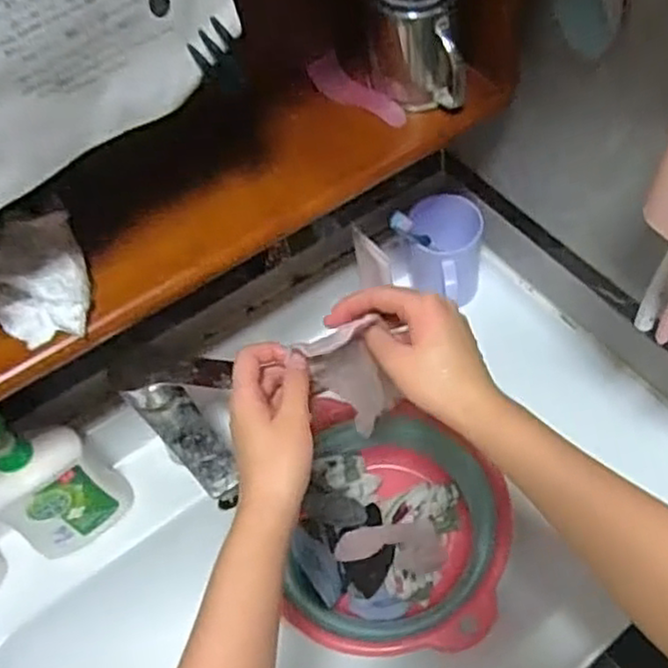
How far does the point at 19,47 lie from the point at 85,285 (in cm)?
17.0

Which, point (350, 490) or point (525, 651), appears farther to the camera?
point (350, 490)

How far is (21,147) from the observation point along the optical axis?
15.91 inches

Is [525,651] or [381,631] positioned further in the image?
[381,631]

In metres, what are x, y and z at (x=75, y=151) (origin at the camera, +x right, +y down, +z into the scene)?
(-0.132, -0.091, 0.434)

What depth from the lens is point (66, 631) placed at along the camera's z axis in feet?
2.29

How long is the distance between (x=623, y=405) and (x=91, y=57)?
23.07 inches

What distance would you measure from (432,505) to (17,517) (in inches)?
16.08

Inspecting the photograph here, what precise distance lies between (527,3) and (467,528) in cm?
53.0

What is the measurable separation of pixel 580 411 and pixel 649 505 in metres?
0.43

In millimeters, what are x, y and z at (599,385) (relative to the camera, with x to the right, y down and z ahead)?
(309, 63, 744)

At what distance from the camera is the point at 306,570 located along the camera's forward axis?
0.72 metres

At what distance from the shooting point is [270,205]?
1.879 feet

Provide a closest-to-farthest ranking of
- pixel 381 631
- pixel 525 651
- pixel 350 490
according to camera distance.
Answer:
pixel 525 651, pixel 381 631, pixel 350 490

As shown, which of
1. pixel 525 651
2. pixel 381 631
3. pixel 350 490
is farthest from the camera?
pixel 350 490

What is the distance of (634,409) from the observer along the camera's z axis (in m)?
0.71

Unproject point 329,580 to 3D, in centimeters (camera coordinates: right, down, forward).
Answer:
(0.0, 27.3, 72.1)

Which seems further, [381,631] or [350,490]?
[350,490]

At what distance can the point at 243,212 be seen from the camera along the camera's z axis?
57.0 cm

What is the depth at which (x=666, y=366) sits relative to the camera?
675 millimetres

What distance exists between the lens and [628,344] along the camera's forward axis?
2.323 ft

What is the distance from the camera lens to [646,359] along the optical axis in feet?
2.28

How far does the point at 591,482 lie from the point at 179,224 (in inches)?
14.34
